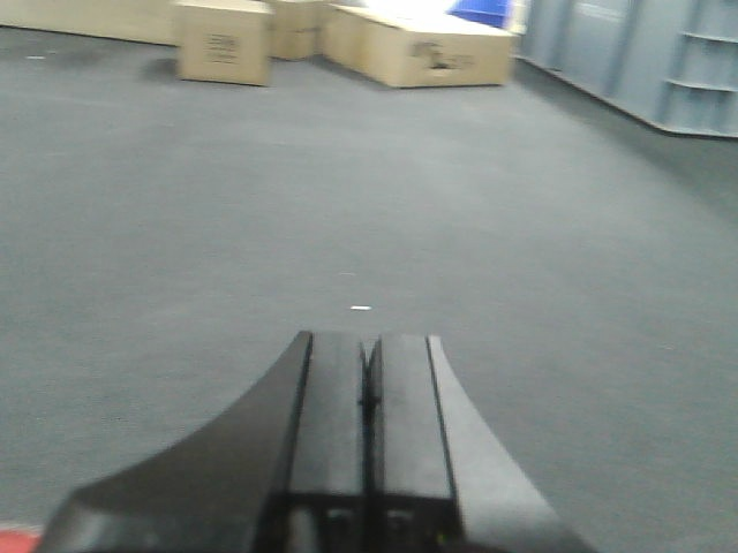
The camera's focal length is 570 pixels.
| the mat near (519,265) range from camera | 448 millimetres |
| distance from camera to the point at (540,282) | 428 millimetres |
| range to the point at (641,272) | 465 millimetres |
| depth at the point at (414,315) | 370 millimetres |
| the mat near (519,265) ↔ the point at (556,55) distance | 860 millimetres |
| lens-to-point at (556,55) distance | 1155 millimetres |
